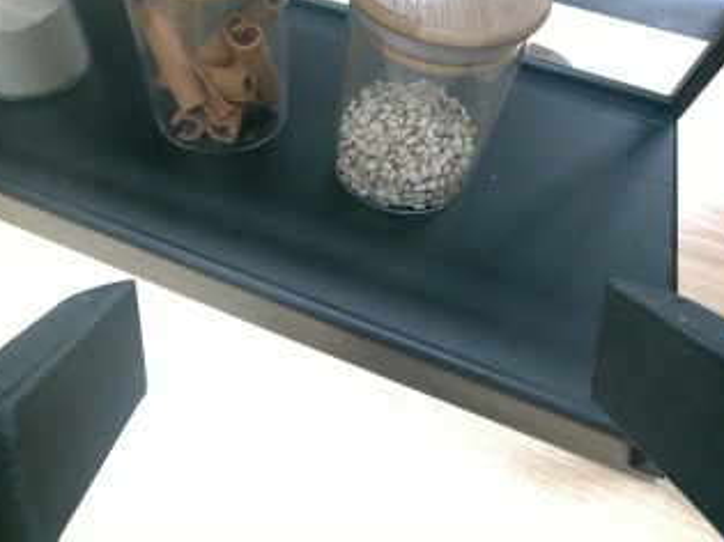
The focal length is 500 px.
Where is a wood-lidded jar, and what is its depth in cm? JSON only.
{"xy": [433, 51], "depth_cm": 15.4}
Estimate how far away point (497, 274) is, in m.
0.20
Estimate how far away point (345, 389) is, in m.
0.19
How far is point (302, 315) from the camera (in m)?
0.20
